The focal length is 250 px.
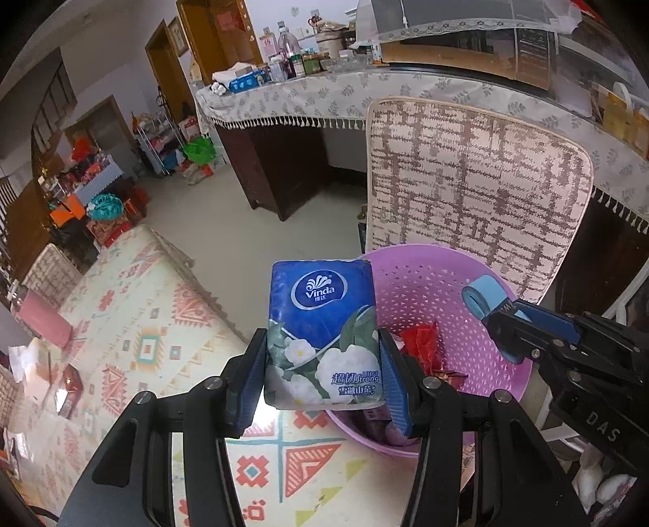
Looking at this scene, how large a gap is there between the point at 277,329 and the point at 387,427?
0.858ft

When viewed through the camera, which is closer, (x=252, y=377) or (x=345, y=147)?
(x=252, y=377)

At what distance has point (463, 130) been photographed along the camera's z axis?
29.7 centimetres

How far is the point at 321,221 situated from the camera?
5.120 feet

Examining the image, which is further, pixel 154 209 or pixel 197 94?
pixel 154 209

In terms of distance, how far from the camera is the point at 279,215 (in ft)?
5.325

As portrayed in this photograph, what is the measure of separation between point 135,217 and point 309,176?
2.099 metres

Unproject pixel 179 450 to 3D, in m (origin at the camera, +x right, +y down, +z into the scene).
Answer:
(-0.145, 0.183, 0.170)

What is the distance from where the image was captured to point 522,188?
27.5 cm

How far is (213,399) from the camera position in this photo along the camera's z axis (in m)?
0.067

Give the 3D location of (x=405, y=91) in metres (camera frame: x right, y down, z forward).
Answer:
(0.229, -0.497, 0.536)

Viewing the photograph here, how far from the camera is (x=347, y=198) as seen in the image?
1.667 m

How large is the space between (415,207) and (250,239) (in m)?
1.336

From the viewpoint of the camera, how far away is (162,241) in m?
0.466

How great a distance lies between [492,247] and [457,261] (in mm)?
198

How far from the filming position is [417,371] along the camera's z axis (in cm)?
8.3

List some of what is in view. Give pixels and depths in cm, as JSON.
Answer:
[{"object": "blue tissue pack", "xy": [323, 337], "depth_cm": 10.5}]

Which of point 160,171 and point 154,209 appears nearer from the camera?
point 154,209
